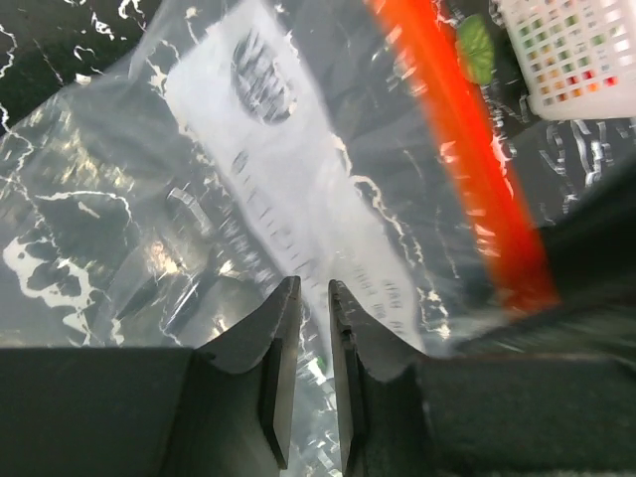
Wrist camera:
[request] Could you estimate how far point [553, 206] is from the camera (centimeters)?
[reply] 37.2
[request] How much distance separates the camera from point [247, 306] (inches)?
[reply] 8.9
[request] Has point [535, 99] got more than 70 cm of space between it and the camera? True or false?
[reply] false
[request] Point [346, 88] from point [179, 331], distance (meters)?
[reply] 0.184
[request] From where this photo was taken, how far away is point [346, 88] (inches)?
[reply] 10.2
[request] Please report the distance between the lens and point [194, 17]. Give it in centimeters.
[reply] 21.8
